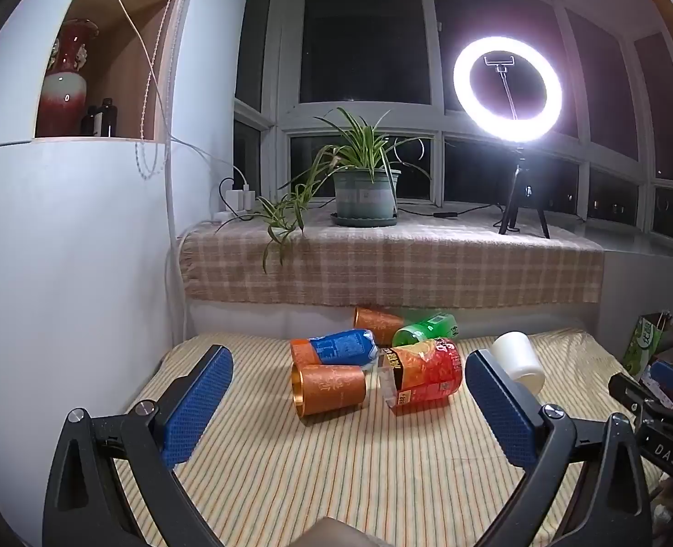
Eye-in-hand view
Which one is deeper in the image, the white cup or the spot at x=166, y=103? Answer in a sentence.
That's the spot at x=166, y=103.
Next: the spot at x=470, y=177 or the spot at x=247, y=126, which is closer to the camera? Tell me briefly.
Looks like the spot at x=247, y=126.
